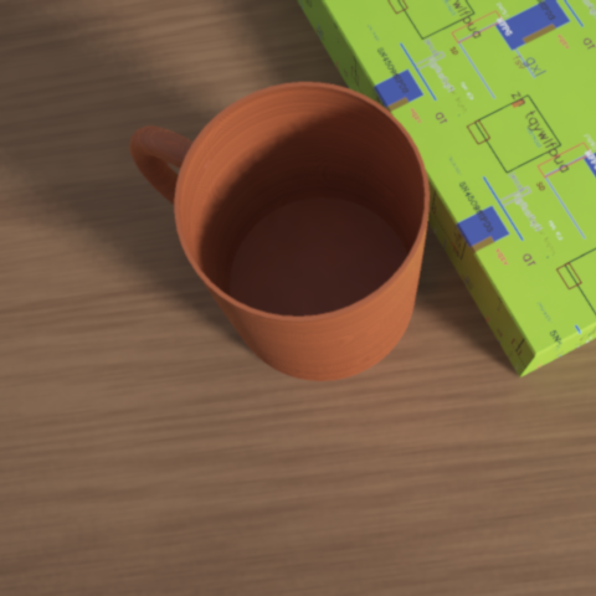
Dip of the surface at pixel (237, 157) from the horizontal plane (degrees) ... 90
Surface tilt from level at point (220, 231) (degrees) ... 89
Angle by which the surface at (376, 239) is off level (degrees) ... 0
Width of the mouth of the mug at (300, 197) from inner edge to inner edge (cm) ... 7
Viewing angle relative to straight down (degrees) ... 17
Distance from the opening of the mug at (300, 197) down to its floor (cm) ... 9
